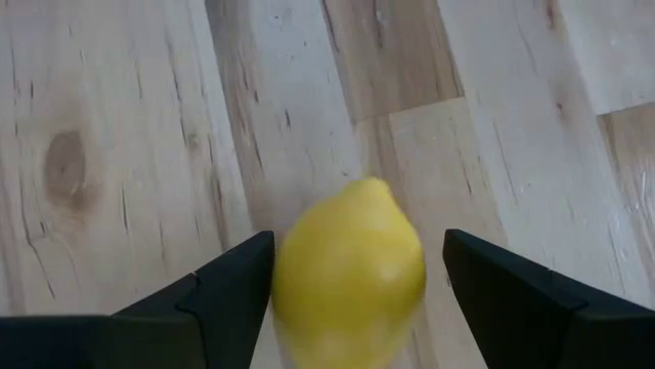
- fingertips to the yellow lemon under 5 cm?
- yes
